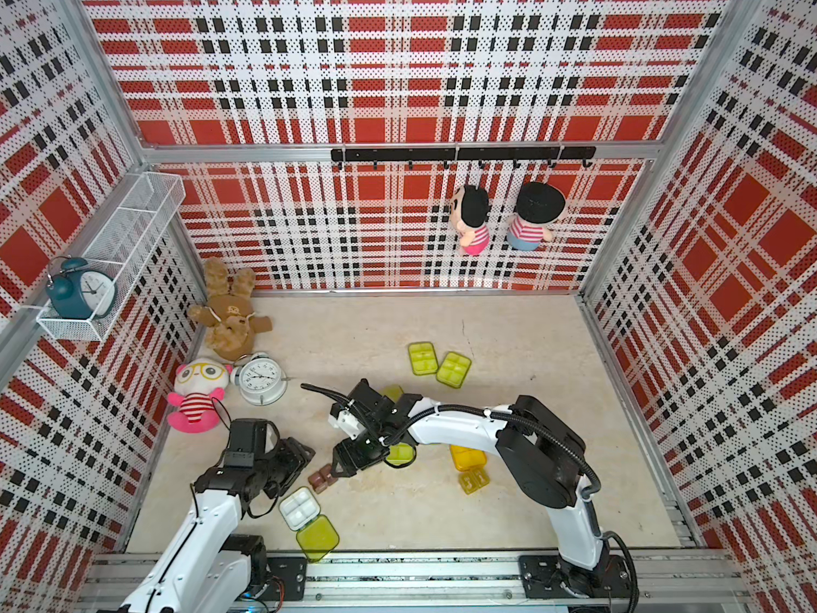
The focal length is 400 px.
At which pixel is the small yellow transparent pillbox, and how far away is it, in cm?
(471, 482), 85.0 cm
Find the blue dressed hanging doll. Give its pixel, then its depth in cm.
(538, 204), 93.9 cm
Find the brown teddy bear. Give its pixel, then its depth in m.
(229, 316), 1.053 m
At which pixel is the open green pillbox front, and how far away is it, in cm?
(317, 539), 80.4 cm
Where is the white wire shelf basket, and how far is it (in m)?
(117, 252), 0.789 m
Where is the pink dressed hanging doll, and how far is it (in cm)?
(469, 211), 96.3 cm
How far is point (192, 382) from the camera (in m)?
0.949
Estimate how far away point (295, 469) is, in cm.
75.8
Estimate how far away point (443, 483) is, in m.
0.869
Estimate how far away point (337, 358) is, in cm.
109.0
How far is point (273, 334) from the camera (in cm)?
114.2
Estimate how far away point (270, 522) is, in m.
0.822
